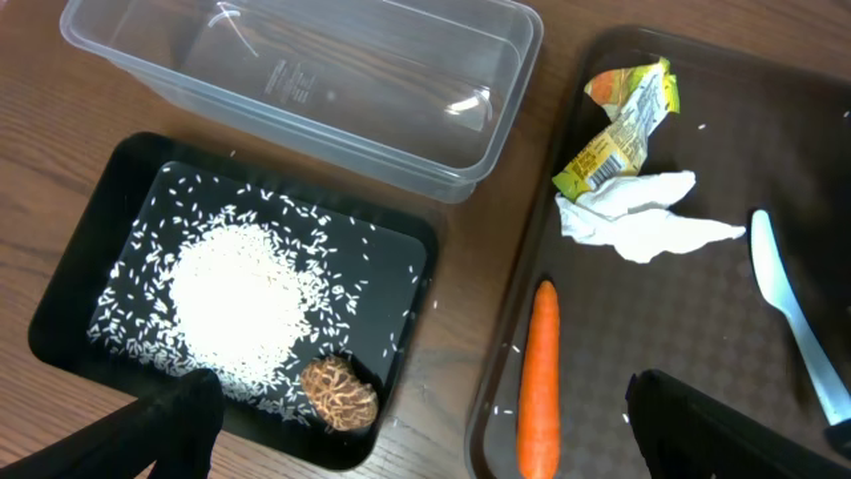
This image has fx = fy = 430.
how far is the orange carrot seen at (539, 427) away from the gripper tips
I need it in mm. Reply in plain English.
Measured from the fingertips, the orange carrot seen at (539, 427) is 242 millimeters away.

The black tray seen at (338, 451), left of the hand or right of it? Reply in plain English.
To reach the black tray seen at (338, 451), the hand has to go left.

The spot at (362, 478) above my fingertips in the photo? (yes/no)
No.

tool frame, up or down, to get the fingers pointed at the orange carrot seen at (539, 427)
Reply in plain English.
To aim directly at the orange carrot seen at (539, 427), the end effector must shift, in its own frame, down.

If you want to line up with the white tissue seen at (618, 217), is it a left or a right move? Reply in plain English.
To reach the white tissue seen at (618, 217), the hand has to go right.

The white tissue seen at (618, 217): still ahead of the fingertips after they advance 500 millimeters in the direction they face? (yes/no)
no

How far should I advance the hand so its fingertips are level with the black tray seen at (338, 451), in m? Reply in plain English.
The approach depth from the fingertips to the black tray seen at (338, 451) is about 0.147 meters.

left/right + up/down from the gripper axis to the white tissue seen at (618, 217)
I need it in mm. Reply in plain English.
The alignment correction needed for the white tissue seen at (618, 217) in gripper coordinates is 144 millimeters right and 56 millimeters down.

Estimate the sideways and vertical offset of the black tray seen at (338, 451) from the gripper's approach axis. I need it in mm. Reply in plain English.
The in-plane displacement from the gripper axis to the black tray seen at (338, 451) amounts to 67 millimeters left and 210 millimeters down.

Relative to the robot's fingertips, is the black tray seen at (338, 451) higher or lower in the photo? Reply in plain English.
The black tray seen at (338, 451) is lower in the photo.

